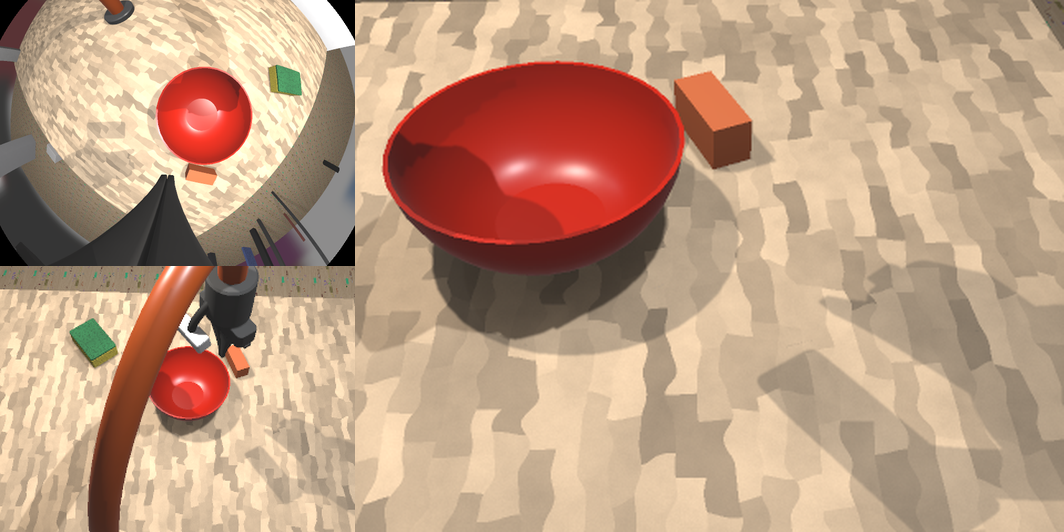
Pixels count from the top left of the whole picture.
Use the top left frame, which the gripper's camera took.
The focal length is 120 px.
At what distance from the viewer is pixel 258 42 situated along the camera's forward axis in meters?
0.22

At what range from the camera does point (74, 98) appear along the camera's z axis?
0.887 ft

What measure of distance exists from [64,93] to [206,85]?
425mm

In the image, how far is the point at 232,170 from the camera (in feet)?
0.99

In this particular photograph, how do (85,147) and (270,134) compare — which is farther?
(85,147)

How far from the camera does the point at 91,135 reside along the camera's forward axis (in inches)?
11.54

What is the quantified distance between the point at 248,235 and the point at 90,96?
9.999ft

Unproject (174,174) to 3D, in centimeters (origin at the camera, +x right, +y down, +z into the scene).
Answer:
(-0.8, 10.7, 30.8)

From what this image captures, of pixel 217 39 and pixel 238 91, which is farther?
pixel 217 39

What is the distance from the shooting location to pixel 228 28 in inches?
8.65

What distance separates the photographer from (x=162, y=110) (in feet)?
0.74

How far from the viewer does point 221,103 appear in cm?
25.7

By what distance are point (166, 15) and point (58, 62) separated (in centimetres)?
39.5

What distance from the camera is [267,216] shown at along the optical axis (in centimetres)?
148.3

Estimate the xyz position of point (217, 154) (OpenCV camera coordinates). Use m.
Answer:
(0.080, 0.044, 0.241)

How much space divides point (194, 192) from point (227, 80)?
0.953 ft

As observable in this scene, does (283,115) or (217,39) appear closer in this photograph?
(217,39)
